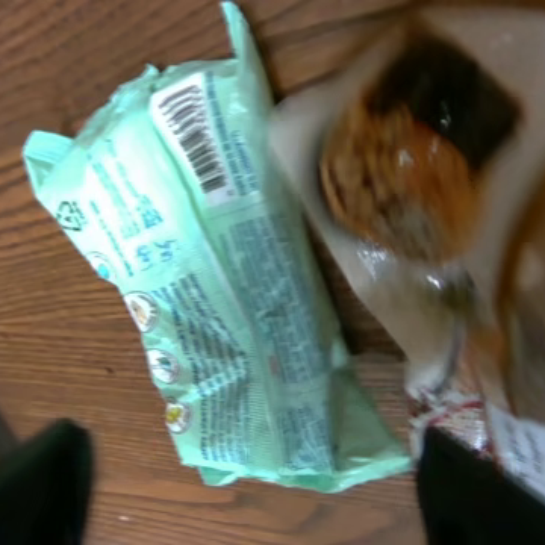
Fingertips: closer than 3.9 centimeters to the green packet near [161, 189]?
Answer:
no
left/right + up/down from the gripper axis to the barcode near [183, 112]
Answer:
left 1.5 centimeters, up 5.6 centimeters
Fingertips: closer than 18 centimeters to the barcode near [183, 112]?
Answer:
yes
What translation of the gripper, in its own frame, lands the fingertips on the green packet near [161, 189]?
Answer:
left 2.2 centimeters, up 3.7 centimeters, forward 5.0 centimeters
